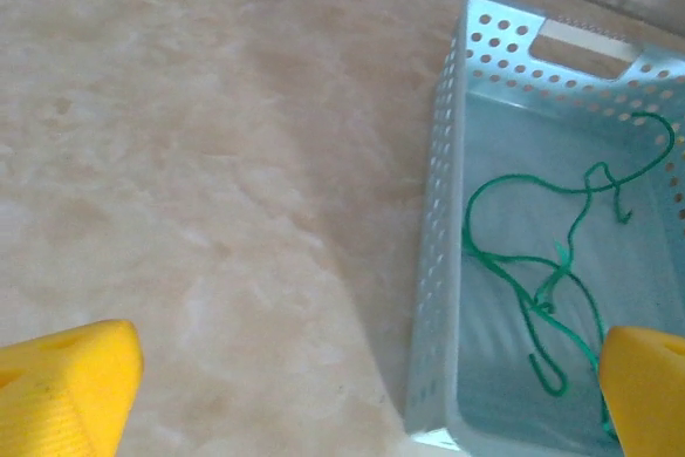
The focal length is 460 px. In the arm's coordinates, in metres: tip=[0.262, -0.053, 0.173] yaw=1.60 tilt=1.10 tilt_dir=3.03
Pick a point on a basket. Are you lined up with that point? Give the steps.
Basket: at (513, 111)
Where the gripper would land if it went straight down: (280, 441)
Offset right in the picture ≈ 0.166 m
Offset up in the picture ≈ 0.248 m
Picture right, in the arm's axes = (cos(yaw), sin(yaw)) = (cos(1.60), sin(1.60)) = (-0.029, 1.000)
Picture up, in the arm's axes = (-sin(yaw), cos(yaw)) = (-1.000, -0.029)
Move = offset right × picture right + offset up × picture up = 0.166 × (-0.029, 1.000) + 0.248 × (-1.000, -0.029) = (-0.253, 0.159) m
Target = tip + move = (0.262, -0.053) + (-0.253, 0.159) = (0.009, 0.106) m
Length of the move = √((-0.253)² + 0.159²) = 0.299 m
Lined up (within 0.02 m)? 0.299 ≥ 0.02, so no
